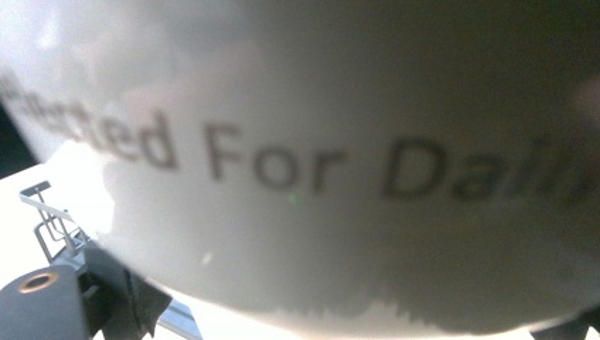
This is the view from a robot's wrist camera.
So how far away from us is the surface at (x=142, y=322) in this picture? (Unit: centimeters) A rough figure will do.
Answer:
Approximately 8cm.
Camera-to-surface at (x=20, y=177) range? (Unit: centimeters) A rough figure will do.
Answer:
Approximately 50cm.
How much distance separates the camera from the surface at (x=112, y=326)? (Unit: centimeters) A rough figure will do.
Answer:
Approximately 8cm.
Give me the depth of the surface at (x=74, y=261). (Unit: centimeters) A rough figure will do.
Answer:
Approximately 33cm.
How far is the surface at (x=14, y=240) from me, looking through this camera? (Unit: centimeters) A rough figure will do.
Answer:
Approximately 39cm.
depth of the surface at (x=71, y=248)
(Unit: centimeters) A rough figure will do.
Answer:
Approximately 34cm.
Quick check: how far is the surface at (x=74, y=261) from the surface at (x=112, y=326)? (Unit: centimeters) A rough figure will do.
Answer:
Approximately 33cm.
